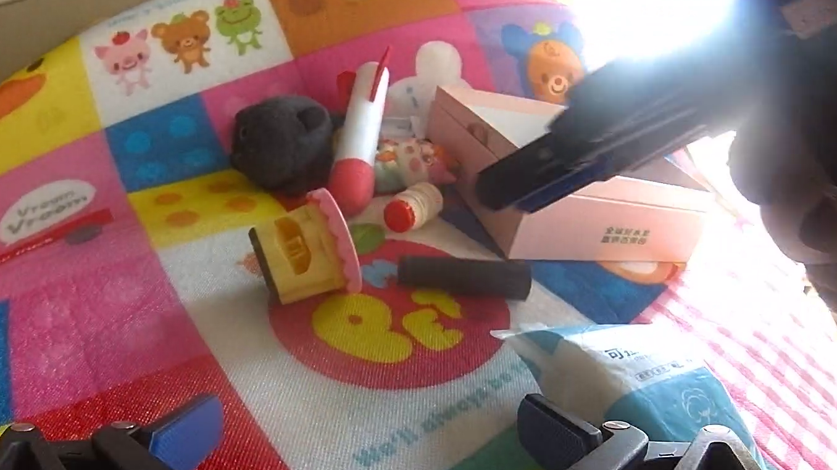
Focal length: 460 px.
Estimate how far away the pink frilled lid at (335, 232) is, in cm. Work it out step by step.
Physical size ≈ 5.3 cm
Endpoints: (317, 189), (360, 289)
Size in pixels = √((360 - 317)² + (289 - 189)²) = 109 px
Distance from the camera = focal length · physical size / size in pixels = 460 · 5.3 / 109 = 22.4 cm
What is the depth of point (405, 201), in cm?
29.4
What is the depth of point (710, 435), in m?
0.08
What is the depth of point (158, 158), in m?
0.36
